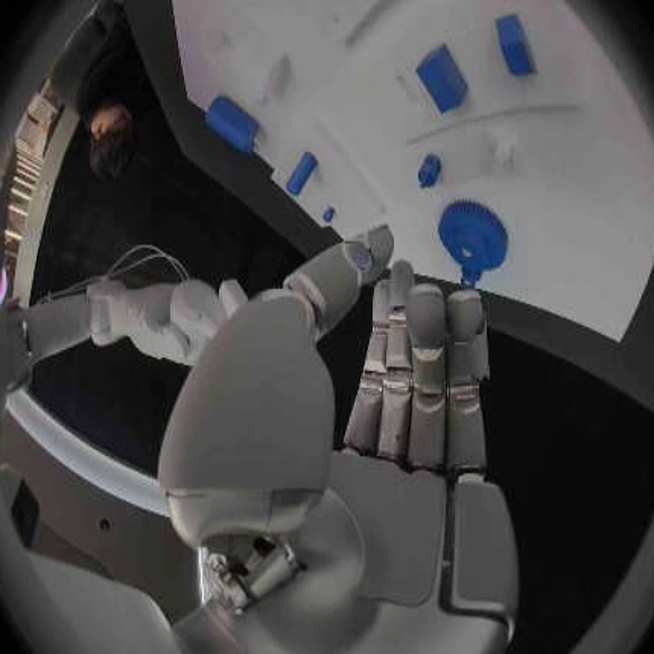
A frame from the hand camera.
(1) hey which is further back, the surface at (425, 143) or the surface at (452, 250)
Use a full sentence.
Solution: In terms of distance to the camera, between the surface at (425, 143) and the surface at (452, 250) the larger belongs to the surface at (452, 250).
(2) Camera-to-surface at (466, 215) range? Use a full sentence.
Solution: The surface at (466, 215) appears at a camera distance of 12.1cm.
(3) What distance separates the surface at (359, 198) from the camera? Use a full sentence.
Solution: The camera is separated from the surface at (359, 198) by 20.6cm.
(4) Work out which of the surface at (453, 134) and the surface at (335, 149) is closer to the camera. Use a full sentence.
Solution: Of the surface at (453, 134) and the surface at (335, 149), the camera is closer to the surface at (453, 134).
